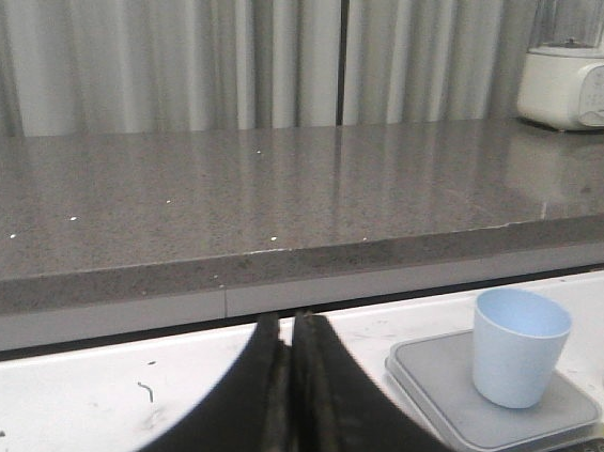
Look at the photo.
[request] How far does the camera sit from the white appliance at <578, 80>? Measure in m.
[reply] It's 1.144 m away.
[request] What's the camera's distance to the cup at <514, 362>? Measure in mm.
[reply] The depth is 423 mm.
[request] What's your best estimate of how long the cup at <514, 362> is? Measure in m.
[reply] Approximately 0.101 m.
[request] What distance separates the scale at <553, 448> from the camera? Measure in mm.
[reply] Around 432 mm.
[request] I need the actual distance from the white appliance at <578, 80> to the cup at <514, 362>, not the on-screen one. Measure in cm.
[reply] Around 94.8 cm, point to point.
